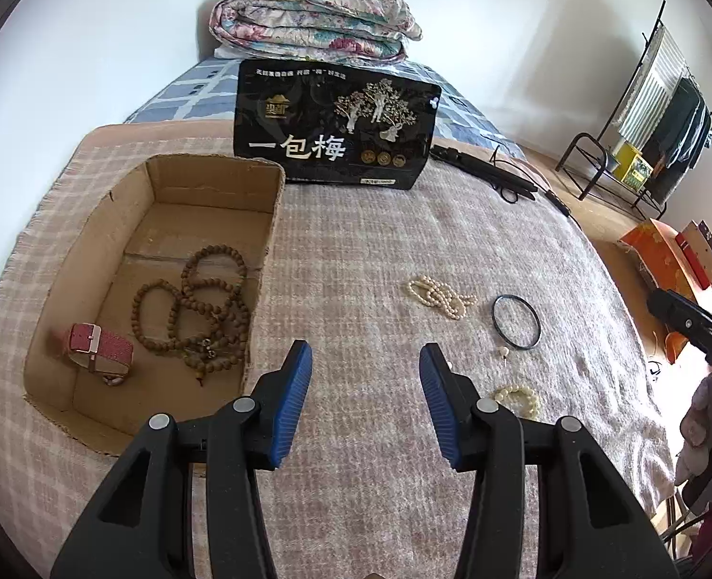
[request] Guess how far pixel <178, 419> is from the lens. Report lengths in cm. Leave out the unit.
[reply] 16.7
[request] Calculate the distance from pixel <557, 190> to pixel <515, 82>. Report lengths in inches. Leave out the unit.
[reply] 28.3
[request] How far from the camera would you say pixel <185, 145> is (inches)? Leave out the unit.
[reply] 13.6
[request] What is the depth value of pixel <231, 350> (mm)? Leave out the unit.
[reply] 203
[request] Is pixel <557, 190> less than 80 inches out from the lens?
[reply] yes
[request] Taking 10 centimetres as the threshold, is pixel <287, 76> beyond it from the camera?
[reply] yes
